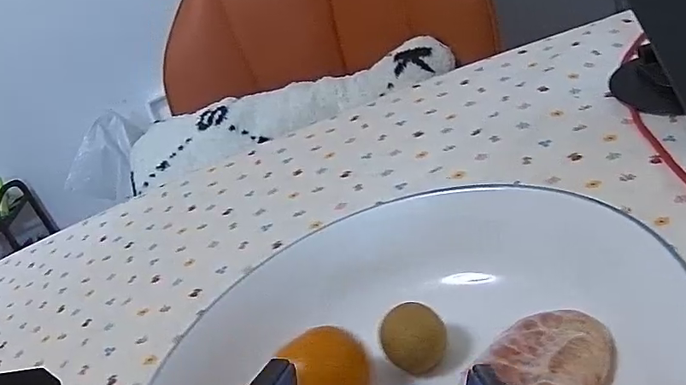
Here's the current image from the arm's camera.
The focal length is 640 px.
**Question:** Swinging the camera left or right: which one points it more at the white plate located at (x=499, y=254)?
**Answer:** Right

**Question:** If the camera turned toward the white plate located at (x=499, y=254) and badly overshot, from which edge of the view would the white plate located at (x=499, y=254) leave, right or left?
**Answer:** Left

